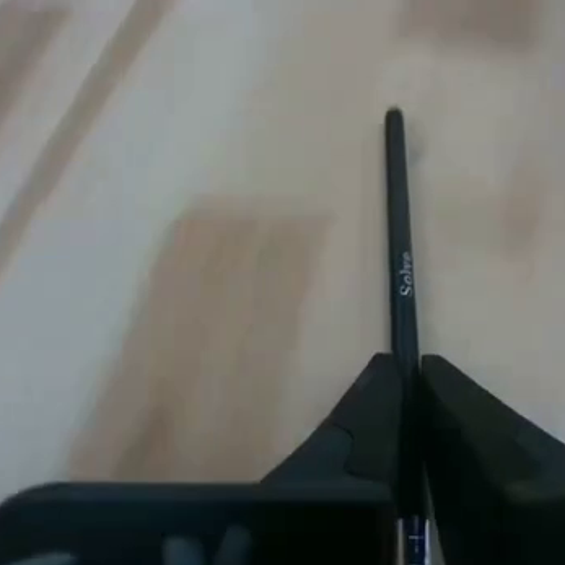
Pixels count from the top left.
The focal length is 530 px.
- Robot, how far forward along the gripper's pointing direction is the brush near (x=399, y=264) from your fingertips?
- 0.8 cm
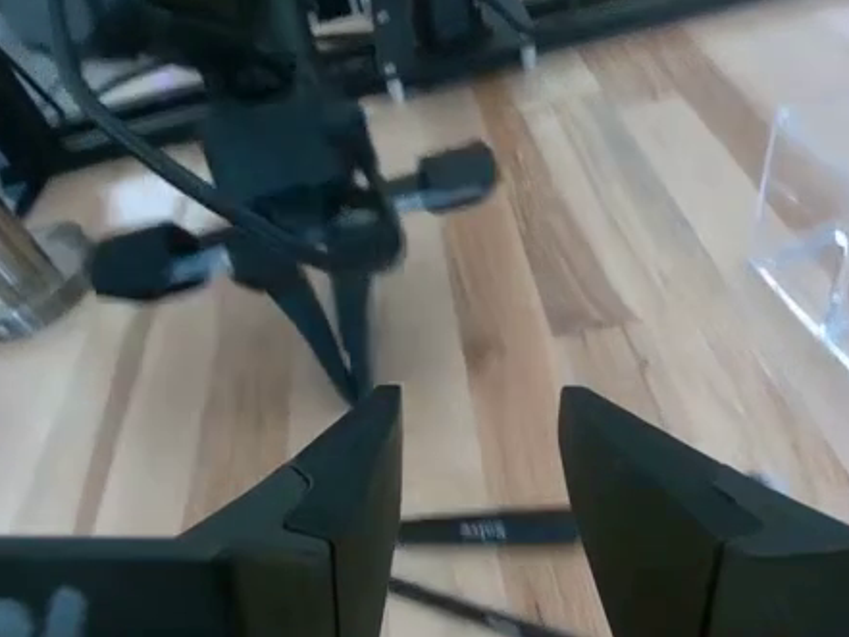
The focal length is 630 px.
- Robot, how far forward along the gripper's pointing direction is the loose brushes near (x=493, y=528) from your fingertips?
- 9.0 cm
